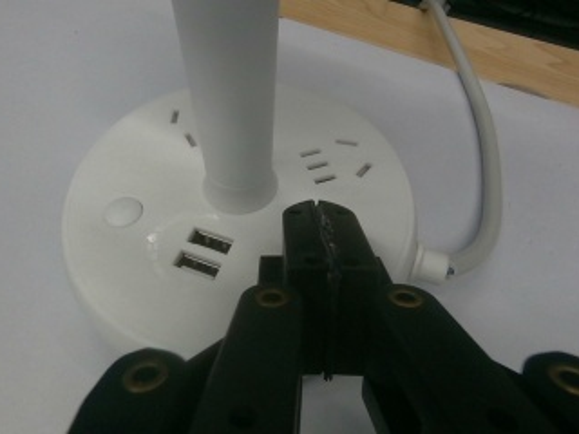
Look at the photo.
**Based on this photo, what's the distance between the surface at [98, 87] and the lamp at [228, 100]?**
approx. 6.2 inches

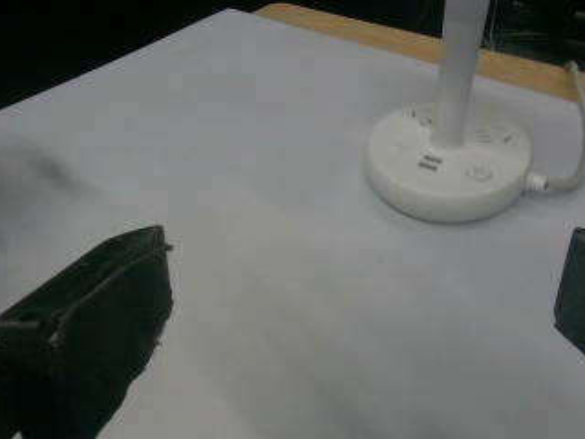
**Based on this photo, what's the distance between the surface at [169, 211] and the surface at [134, 128]?**
approx. 5.6 inches

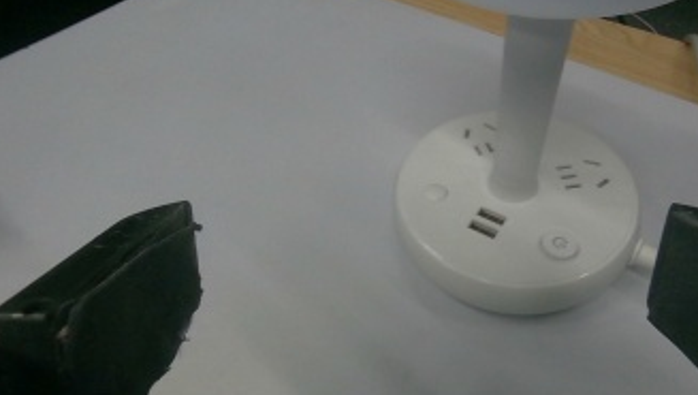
**Based on this photo, what's the distance between the surface at [667, 107] and the surface at [690, 346]?**
approx. 10.4 inches

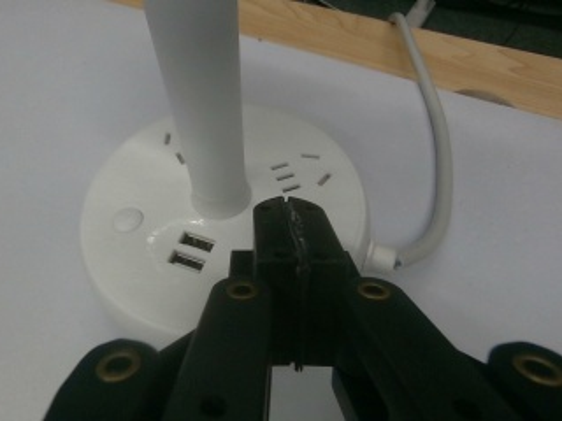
**Based on this photo, what's the distance between the surface at [185, 55] and the thin stem at [199, 106]?**
approx. 0.6 inches

